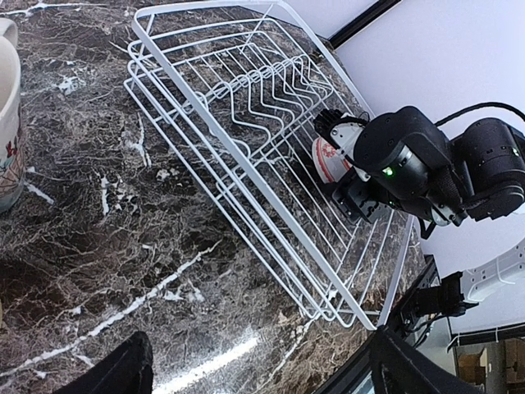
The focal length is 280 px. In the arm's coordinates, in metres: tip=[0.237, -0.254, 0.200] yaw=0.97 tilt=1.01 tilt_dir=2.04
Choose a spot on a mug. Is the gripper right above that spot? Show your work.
Mug: pixel (11, 155)
Going straight down, the gripper lands at: (137, 323)
Error right in the picture ≈ -0.128 m
Error up in the picture ≈ 0.094 m
Picture right, in the arm's axes = (cos(yaw), sin(yaw)) = (cos(0.97), sin(0.97)) = (0.565, 0.825)
Picture up, in the arm's axes = (-sin(yaw), cos(yaw)) = (-0.825, 0.565)
Move = error right × picture right + error up × picture up = -0.128 × (0.565, 0.825) + 0.094 × (-0.825, 0.565) = (-0.150, -0.052) m
Goal = tip + move = (0.237, -0.254) + (-0.150, -0.052) = (0.087, -0.306) m
Distance to move = √((-0.150)² + (-0.052)²) = 0.159 m
Lined up (within 0.02 m)? 0.159 ≥ 0.02, so no
